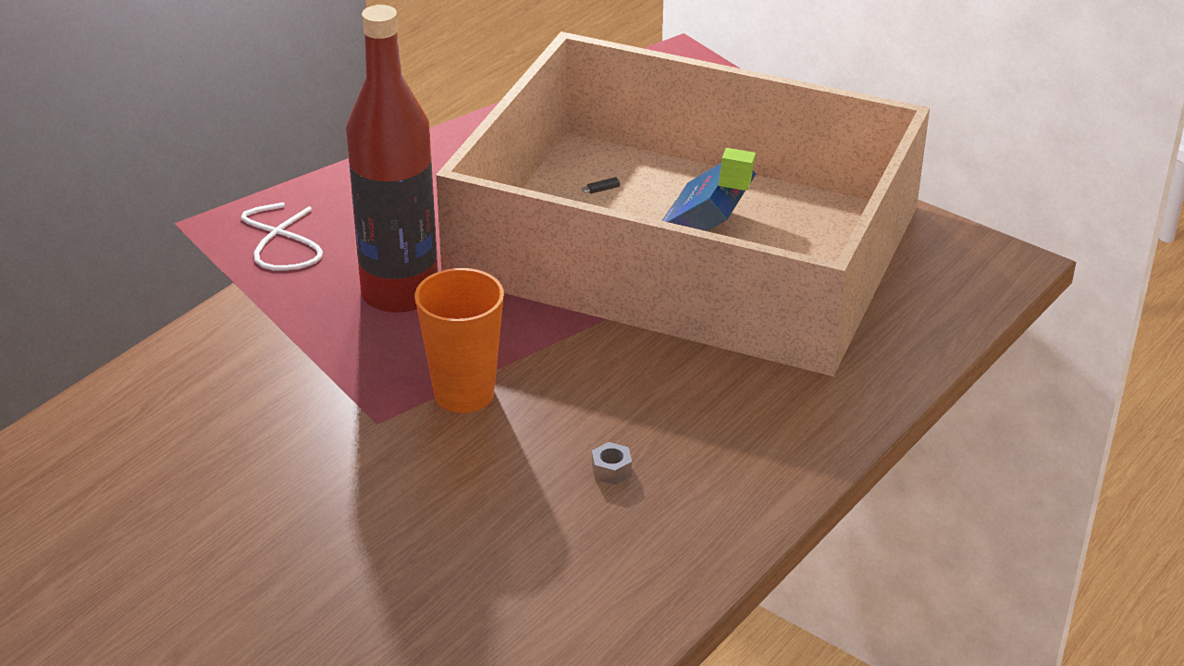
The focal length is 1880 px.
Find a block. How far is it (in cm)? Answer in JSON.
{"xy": [736, 168], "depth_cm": 183.3}
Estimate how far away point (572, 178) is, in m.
1.986
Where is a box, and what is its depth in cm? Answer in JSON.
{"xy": [704, 202], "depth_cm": 183.7}
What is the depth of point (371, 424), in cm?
167.7
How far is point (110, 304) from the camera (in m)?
2.222
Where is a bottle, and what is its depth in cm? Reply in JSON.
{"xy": [390, 175], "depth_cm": 171.1}
